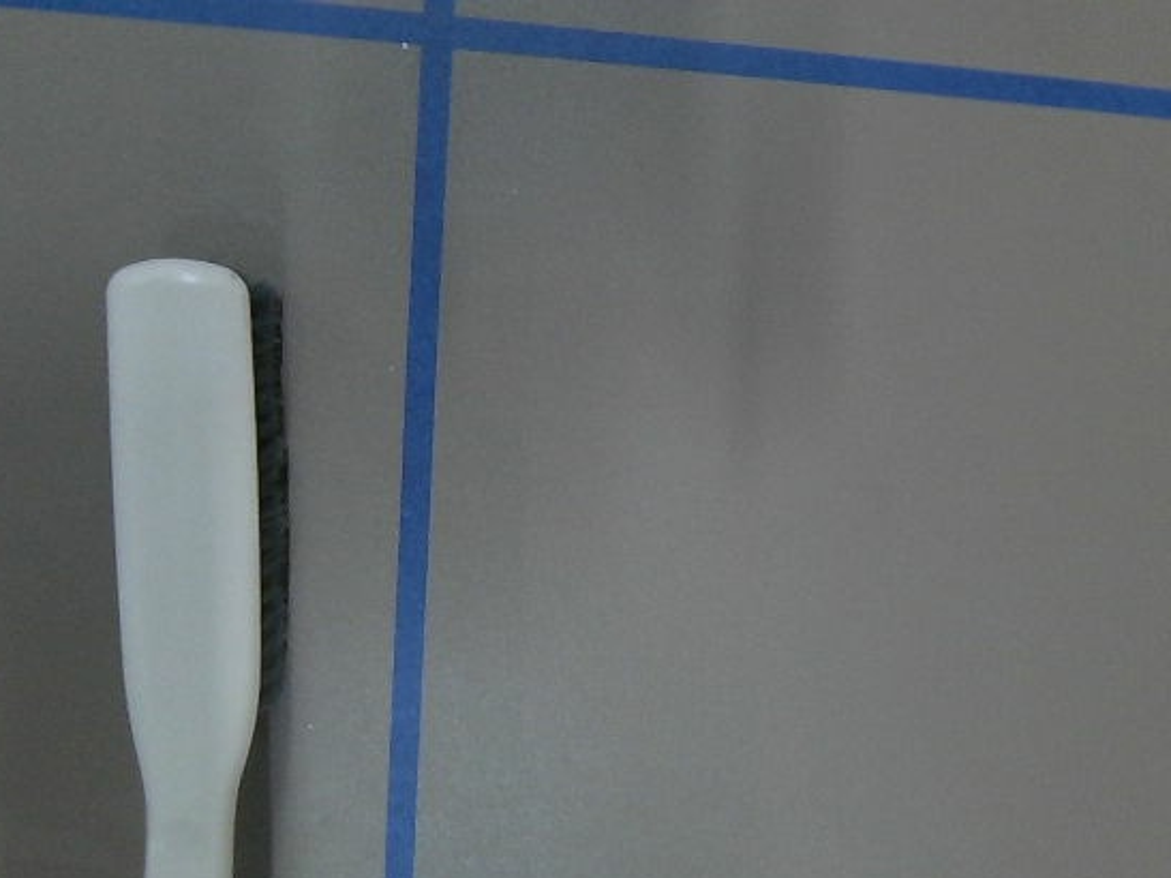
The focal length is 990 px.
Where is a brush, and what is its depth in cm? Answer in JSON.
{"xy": [195, 397], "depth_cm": 28.4}
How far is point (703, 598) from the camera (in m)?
0.343
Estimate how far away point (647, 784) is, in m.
0.348
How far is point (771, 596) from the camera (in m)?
0.345
